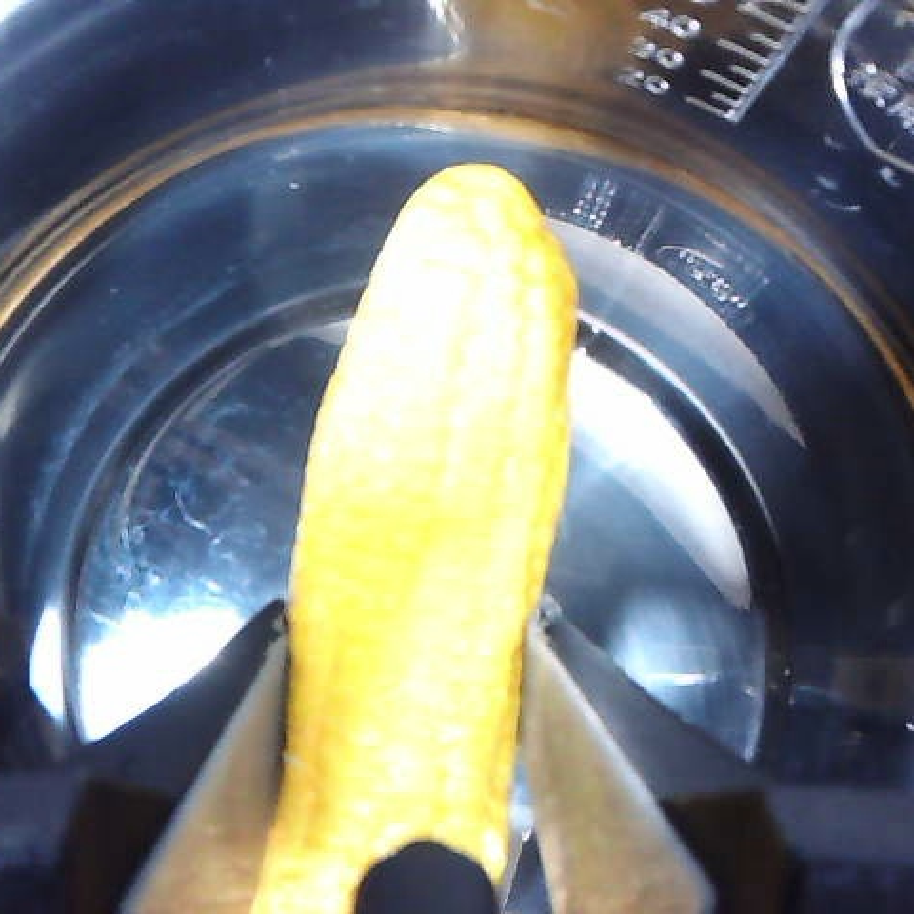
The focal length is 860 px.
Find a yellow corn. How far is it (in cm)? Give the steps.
Position in the image: (440, 446)
Opposite edges: (299, 529), (544, 564)
Apparent span = √((544 − 299)² + (564 − 529)²) = 247 px
Real span ≈ 3.3 cm
Depth = focal length × real span ÷ apparent span = 860 × 3.3 ÷ 247 = 11.5 cm
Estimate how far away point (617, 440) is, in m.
0.19
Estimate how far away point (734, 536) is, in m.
0.18
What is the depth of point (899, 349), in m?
0.14
